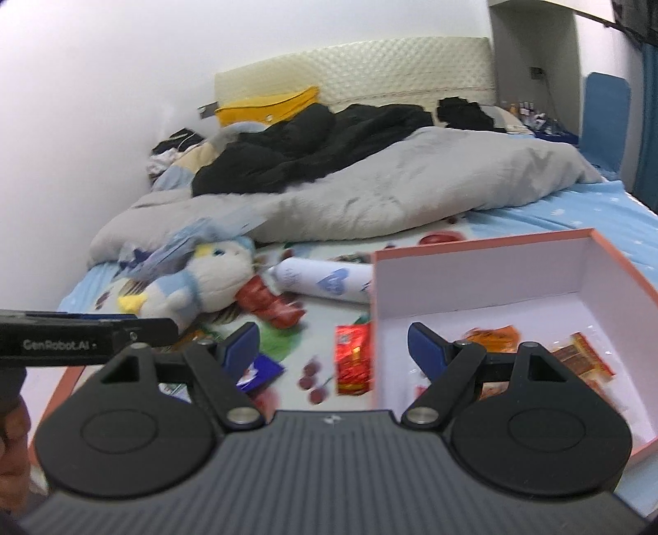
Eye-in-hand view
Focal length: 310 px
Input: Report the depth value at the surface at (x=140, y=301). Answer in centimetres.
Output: 41.0 centimetres
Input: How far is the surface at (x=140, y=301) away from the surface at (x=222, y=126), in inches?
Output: 64.0 inches
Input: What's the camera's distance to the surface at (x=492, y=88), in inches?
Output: 61.9 inches
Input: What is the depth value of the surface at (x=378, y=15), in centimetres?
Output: 145.9 centimetres
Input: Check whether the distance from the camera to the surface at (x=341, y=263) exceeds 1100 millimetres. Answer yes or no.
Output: No
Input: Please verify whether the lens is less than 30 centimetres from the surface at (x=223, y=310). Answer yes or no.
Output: No
